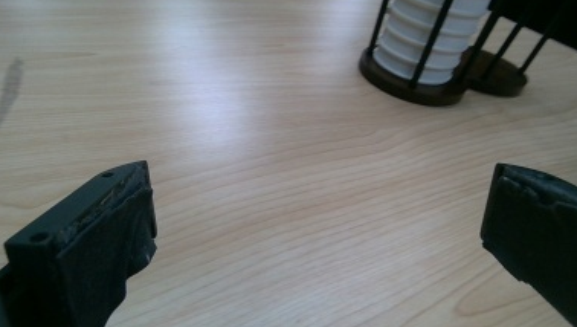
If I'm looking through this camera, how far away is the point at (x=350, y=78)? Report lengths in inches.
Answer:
Maybe 12.6 in.
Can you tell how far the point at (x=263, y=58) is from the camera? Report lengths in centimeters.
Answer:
Depth: 31.9 cm.
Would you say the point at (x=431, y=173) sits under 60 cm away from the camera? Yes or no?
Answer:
yes
